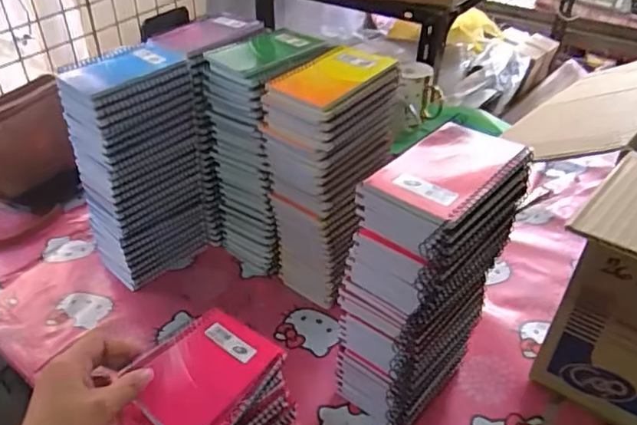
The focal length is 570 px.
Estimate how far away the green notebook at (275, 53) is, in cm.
68.9
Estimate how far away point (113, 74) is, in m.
0.663
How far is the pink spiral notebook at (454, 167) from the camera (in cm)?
47.3
